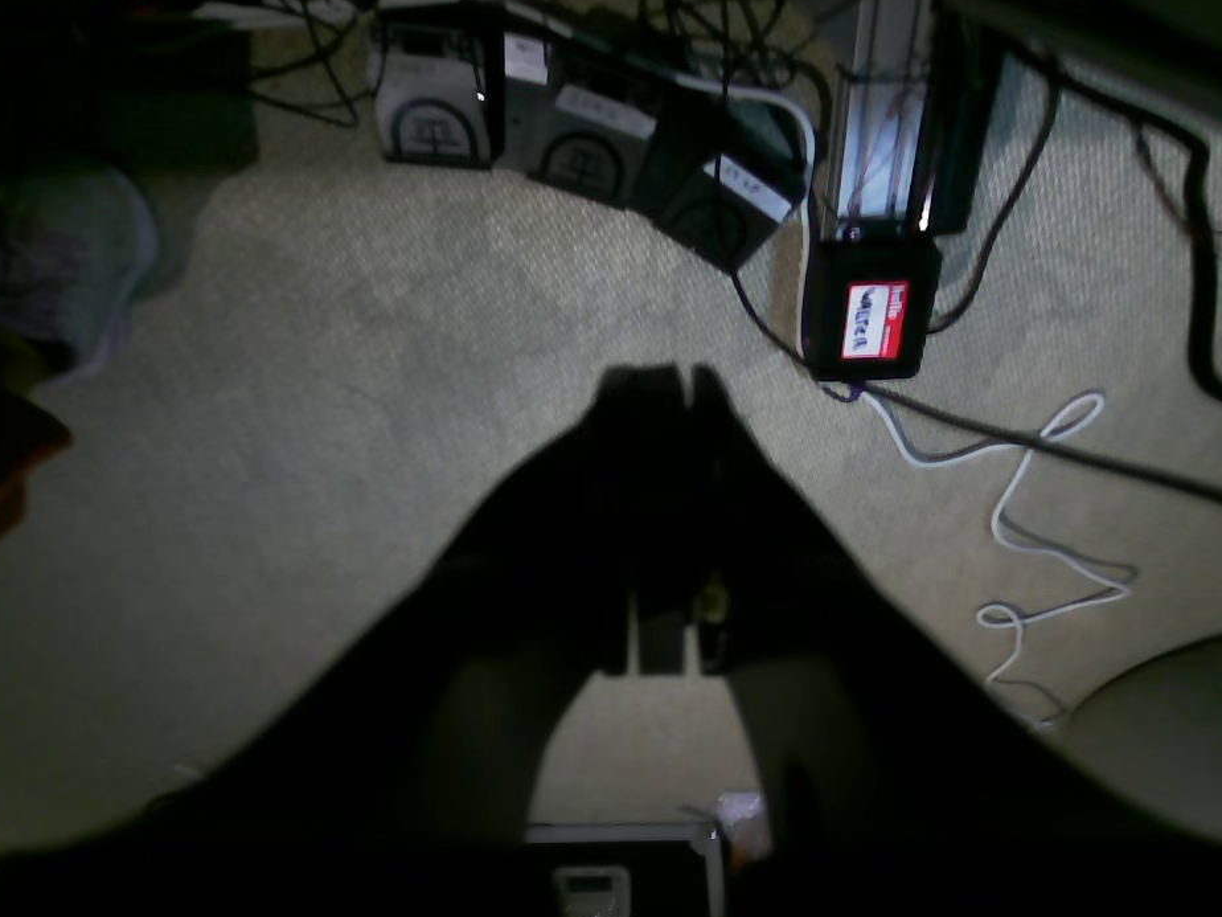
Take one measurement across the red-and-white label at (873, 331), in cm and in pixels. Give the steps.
Physical span ≈ 6.8 cm
Edges: (870, 359), (879, 283)
Apparent span = √((879 − 870)² + (359 − 283)²) = 77 px
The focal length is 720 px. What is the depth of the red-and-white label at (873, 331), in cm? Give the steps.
Depth = focal length × physical span ÷ apparent span = 720 × 6.8 ÷ 77 = 63.6 cm
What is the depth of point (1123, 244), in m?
0.658
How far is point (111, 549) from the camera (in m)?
0.857
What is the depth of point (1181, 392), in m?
0.744
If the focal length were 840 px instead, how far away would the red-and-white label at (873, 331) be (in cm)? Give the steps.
Depth = focal length × physical span ÷ apparent span = 840 × 6.8 ÷ 77 = 74.2 cm
